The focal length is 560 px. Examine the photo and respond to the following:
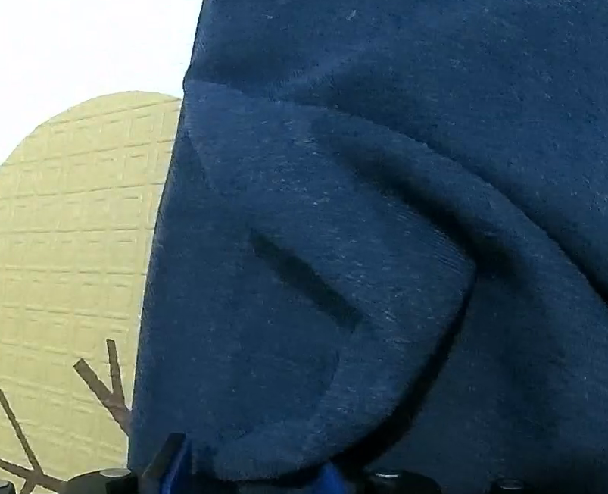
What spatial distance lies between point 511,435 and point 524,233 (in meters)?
0.042

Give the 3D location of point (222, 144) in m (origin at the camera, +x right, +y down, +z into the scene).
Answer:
(-0.020, -0.026, 0.140)

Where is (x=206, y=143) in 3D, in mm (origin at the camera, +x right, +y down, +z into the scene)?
(-24, -26, 142)

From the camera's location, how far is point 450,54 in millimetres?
153

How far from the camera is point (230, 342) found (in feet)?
0.439

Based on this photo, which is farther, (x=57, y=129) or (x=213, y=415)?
(x=57, y=129)

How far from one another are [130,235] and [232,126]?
0.079 m

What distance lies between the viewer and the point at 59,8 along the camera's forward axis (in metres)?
0.254

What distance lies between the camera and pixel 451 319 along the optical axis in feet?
0.375

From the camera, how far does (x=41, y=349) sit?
21.1cm

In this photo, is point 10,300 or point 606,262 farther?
point 10,300

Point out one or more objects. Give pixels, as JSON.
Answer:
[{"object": "dark blue garment", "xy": [522, 100]}]

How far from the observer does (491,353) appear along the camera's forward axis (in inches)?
4.43

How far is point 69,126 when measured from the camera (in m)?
0.229

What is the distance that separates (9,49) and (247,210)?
216 mm

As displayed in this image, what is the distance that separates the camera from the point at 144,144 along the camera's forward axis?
0.209 meters

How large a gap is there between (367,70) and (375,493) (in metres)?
0.115

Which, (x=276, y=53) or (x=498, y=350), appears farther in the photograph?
(x=276, y=53)
